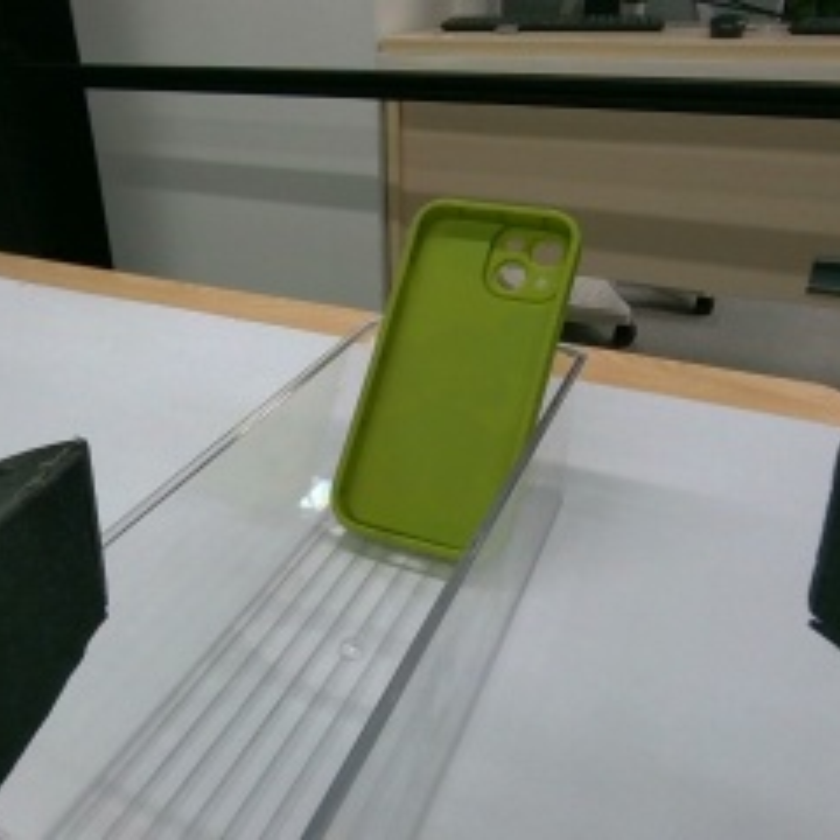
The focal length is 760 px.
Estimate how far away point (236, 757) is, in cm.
23.1
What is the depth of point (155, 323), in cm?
53.7
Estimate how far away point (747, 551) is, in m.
0.310
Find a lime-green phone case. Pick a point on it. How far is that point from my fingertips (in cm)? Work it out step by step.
Where the fingertips would meet: pixel (446, 463), depth ~ 11.2 cm
Lime-green phone case: pixel (467, 337), depth ~ 32.5 cm
Ahead = object depth - fingertip depth = 32.5 - 11.2 = 21.3 cm
Right of the fingertips ~ 2.5 cm
Down from the fingertips ~ -4.1 cm
Distance = sqrt(ahead**2 + right**2 + down**2) = sqrt(21.3**2 + 2.5**2 + (-4.1)**2) = 21.8 cm
